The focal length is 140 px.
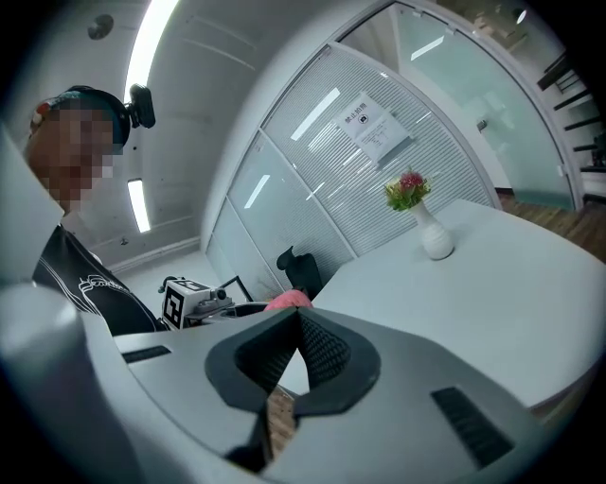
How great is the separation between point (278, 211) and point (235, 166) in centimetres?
94.4

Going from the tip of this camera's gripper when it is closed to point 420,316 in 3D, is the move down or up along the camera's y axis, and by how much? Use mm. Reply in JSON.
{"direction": "down", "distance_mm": 132}

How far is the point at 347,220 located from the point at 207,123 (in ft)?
9.140

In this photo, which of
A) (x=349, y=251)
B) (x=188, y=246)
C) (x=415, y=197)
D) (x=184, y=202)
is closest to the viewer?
(x=415, y=197)

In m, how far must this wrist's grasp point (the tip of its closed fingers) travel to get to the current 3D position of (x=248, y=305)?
0.154

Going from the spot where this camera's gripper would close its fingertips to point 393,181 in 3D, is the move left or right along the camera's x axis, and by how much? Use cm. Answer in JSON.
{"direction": "right", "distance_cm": 29.3}

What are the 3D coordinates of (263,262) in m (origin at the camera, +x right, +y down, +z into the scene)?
(-0.531, 0.318, 1.931)

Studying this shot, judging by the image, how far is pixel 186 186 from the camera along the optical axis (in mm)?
2608

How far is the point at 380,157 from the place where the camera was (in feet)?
2.762

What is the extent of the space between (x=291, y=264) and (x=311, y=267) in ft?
0.712

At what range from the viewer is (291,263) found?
1355 millimetres

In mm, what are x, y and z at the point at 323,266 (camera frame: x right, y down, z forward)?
(210, 265, 1392)

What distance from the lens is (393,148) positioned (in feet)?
2.551

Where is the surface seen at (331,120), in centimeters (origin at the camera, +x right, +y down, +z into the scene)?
(23.7, -94.8, 93.3)

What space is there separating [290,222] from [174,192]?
3069 millimetres

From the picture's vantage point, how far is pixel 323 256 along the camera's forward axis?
53.48 inches

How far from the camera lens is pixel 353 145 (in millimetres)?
916

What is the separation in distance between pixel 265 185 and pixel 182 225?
326.8 centimetres

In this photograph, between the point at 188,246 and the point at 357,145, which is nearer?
the point at 357,145

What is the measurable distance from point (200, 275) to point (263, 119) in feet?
11.969

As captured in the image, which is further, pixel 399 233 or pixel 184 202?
pixel 184 202

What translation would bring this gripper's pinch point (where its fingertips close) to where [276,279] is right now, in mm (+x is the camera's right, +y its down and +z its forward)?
(-332, 488, 1772)

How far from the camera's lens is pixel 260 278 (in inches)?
82.81

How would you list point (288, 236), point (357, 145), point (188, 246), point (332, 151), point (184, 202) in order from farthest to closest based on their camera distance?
point (188, 246)
point (184, 202)
point (288, 236)
point (332, 151)
point (357, 145)

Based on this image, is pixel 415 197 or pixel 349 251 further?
pixel 349 251

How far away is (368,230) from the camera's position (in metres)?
1.047

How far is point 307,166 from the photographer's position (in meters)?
1.179
